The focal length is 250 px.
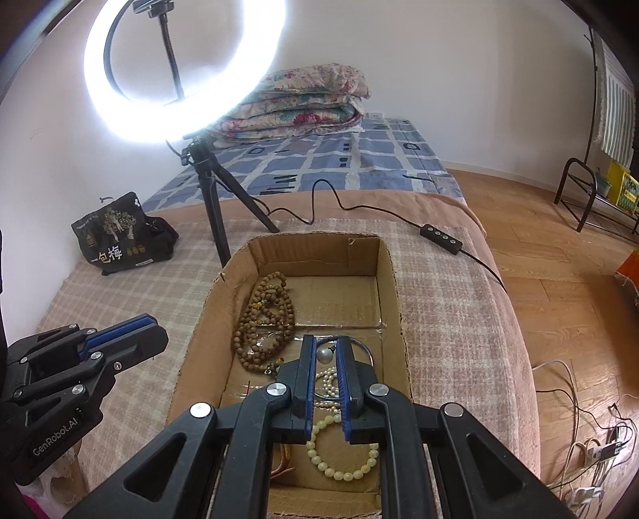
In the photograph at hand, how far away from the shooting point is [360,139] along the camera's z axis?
2.713ft

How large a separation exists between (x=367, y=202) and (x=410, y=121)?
105.1 cm

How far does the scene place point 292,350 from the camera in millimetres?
245

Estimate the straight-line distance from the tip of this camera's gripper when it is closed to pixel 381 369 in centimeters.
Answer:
11.7

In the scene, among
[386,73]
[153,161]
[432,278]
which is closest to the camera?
[432,278]

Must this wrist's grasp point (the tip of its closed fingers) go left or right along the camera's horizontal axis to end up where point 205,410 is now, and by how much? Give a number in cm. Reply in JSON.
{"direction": "left", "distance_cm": 3.9}

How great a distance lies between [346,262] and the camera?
0.294 metres

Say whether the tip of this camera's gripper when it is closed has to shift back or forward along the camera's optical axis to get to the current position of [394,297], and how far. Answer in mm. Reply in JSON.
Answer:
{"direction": "forward", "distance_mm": 81}

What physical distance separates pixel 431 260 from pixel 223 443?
0.325 m

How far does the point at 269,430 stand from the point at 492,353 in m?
0.249

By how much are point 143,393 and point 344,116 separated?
1082 mm

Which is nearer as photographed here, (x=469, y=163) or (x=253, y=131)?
(x=253, y=131)

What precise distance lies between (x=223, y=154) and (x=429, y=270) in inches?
38.58

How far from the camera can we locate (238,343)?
0.798 feet

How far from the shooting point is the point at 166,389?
22.0 centimetres

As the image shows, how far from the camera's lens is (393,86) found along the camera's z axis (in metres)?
1.056

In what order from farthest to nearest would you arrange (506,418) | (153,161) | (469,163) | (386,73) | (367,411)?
(469,163)
(386,73)
(153,161)
(506,418)
(367,411)

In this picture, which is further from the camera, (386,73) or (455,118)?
(455,118)

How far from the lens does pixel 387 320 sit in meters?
0.228

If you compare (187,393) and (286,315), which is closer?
(187,393)

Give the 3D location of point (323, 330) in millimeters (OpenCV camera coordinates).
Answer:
(2, 57, 256)

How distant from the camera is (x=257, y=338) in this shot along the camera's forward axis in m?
0.252

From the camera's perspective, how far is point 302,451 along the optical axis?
168 mm

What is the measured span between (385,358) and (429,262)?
162 mm

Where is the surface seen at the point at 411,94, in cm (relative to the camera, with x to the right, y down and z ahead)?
(52.9, -106.7, 107.1)

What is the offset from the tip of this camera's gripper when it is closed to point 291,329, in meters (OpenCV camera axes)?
(-0.033, 0.019, 0.126)

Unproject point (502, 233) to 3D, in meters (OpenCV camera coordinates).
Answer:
(0.796, -0.192, 0.856)
